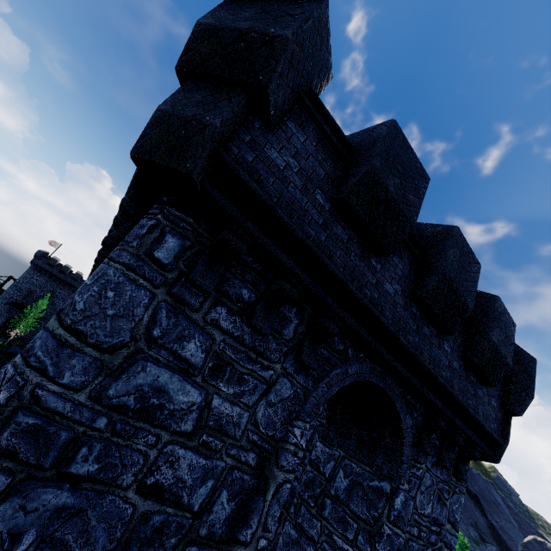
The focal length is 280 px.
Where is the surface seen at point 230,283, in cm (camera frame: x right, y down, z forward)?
(-60, 11, 365)

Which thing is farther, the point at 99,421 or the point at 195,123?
the point at 195,123

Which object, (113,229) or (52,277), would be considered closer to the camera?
(113,229)

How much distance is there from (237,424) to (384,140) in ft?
15.1

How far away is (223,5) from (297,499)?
9.44 meters

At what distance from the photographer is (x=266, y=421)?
381 cm

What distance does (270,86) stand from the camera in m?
3.17

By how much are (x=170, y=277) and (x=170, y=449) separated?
6.31 feet

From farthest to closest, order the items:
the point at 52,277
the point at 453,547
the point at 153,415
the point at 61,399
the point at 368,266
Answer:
the point at 52,277 > the point at 453,547 > the point at 368,266 > the point at 153,415 > the point at 61,399

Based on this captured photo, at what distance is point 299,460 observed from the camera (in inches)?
151

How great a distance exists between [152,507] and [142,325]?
1924 millimetres

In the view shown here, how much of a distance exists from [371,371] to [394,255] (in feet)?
7.15

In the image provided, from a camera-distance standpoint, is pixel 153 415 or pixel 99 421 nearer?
pixel 99 421

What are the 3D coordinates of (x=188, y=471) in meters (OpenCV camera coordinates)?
(-1.00, 2.25, 3.16)

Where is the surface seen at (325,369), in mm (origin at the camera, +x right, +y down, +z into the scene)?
(811, 1545, 4516)

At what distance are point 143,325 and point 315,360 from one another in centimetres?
247

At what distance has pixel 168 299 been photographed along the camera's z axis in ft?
10.4

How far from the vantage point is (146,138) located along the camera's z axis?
3127 millimetres

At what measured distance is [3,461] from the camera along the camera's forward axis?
2.32 meters

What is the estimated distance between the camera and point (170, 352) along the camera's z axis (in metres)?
3.15

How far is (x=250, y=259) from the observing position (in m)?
3.85

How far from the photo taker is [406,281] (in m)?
5.25

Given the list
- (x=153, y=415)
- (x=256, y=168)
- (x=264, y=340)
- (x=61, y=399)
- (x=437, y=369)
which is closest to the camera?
(x=61, y=399)
